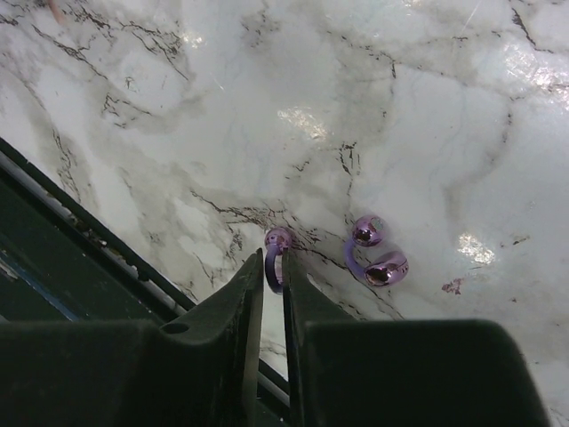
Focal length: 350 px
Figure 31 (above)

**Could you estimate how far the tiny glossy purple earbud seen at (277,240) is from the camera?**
Approximately 155 mm.

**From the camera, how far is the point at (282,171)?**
Approximately 152 mm.

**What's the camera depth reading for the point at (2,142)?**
Approximately 212 mm.

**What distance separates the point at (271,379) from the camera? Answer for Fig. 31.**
Approximately 205 mm.

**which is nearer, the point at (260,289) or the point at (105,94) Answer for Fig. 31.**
The point at (260,289).

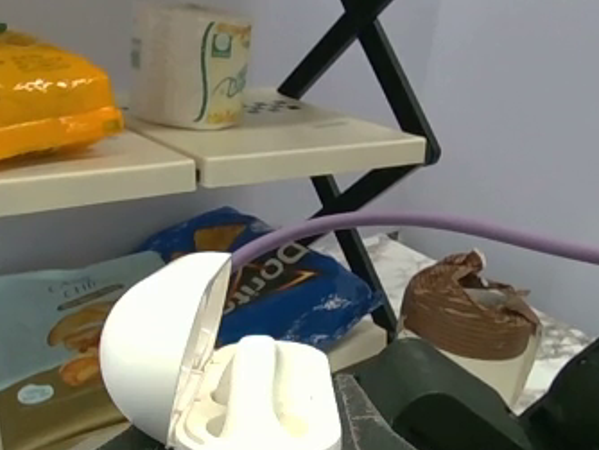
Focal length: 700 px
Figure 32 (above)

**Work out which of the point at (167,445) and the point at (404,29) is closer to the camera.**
The point at (167,445).

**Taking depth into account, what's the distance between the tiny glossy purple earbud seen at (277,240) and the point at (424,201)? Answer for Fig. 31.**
Approximately 63 mm.

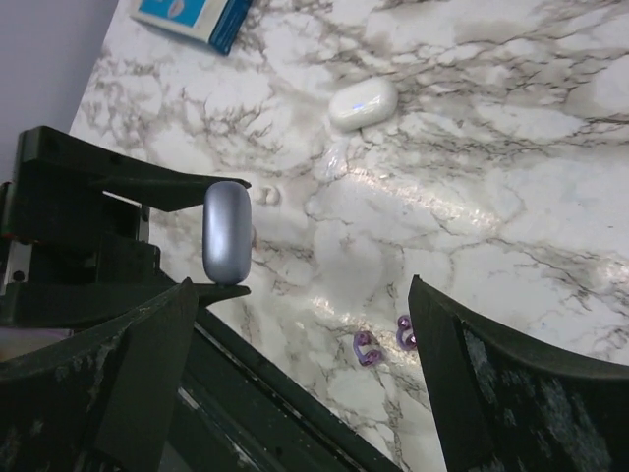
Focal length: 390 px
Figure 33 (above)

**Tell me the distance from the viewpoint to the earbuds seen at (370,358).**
Approximately 318 mm.

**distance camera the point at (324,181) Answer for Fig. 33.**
Approximately 380 mm.

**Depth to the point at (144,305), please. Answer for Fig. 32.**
Approximately 99 mm.

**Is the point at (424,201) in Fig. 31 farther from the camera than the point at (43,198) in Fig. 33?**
No.

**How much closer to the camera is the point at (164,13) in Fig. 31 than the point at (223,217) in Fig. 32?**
652 mm.

